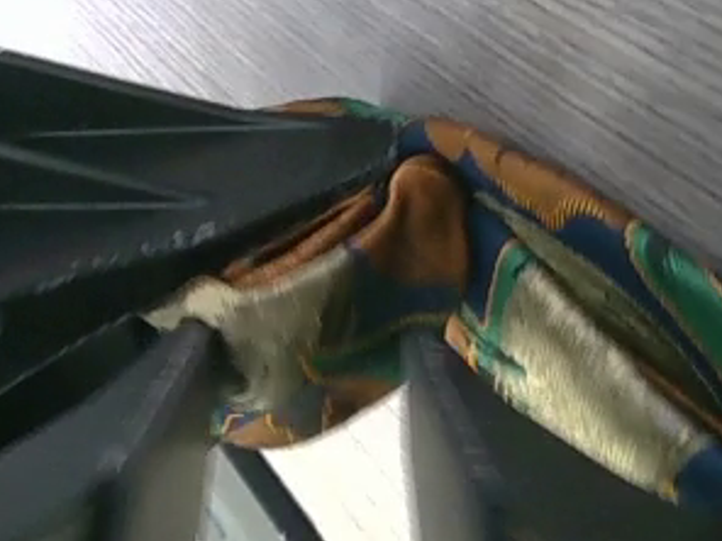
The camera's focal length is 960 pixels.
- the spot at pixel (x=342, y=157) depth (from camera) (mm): 156
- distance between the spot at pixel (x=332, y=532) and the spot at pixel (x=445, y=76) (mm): 185
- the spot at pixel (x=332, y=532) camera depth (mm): 302
